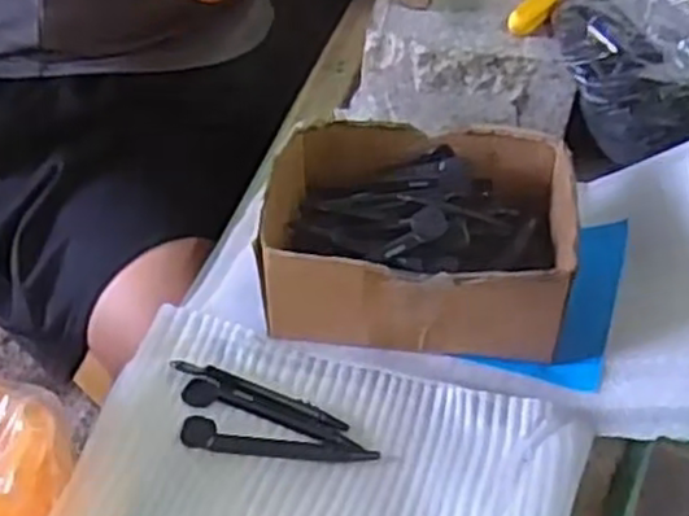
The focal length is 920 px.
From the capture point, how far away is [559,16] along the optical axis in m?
0.572

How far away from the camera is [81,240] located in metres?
0.702

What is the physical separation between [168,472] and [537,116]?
1.094 feet

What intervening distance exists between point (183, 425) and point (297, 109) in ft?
0.983

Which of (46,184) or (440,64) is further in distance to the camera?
(46,184)

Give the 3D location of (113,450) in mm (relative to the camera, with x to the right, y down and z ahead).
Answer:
(-111, 92, 438)

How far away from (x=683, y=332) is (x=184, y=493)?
26.4 centimetres

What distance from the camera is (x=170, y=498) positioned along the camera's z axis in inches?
16.89

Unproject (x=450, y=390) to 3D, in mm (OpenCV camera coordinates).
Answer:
(55, 69, 474)

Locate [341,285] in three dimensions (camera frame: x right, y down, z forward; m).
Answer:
(-0.001, 0.014, 0.466)

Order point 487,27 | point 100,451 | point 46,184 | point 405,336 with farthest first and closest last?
point 46,184 → point 487,27 → point 405,336 → point 100,451

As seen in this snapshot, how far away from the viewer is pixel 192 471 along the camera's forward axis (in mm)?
441

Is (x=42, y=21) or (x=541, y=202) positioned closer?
(x=541, y=202)

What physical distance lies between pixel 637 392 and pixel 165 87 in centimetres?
48.5

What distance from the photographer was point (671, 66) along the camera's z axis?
1.724 ft

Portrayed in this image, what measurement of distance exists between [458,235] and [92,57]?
1.348 feet

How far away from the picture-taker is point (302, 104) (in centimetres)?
68.4

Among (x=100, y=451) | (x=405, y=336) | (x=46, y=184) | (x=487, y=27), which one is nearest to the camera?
(x=100, y=451)

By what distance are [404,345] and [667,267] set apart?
0.499 ft

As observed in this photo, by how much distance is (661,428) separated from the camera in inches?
17.39

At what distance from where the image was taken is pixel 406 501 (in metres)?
0.433

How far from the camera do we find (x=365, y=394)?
1.577 feet

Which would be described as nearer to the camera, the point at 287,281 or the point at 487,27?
the point at 287,281
